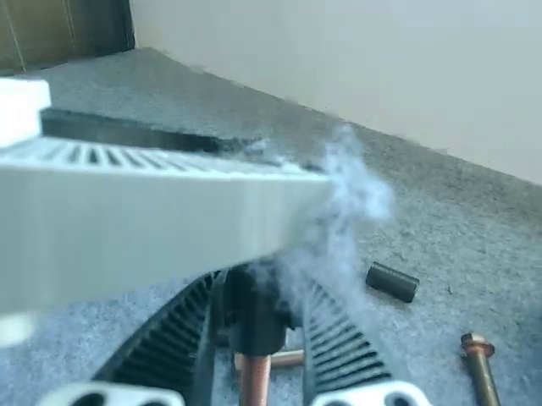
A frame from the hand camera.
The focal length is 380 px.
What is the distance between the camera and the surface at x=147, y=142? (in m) 0.101 metres.
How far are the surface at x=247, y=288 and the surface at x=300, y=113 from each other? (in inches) Just about 17.4 inches.
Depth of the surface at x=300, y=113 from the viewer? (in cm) Looks like 52.3 centimetres.
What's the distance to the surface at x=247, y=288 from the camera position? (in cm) 10.7 centimetres, roughly.
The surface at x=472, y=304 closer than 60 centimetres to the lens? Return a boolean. true
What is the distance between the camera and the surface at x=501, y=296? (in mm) Roughly 281 millimetres from the viewpoint.
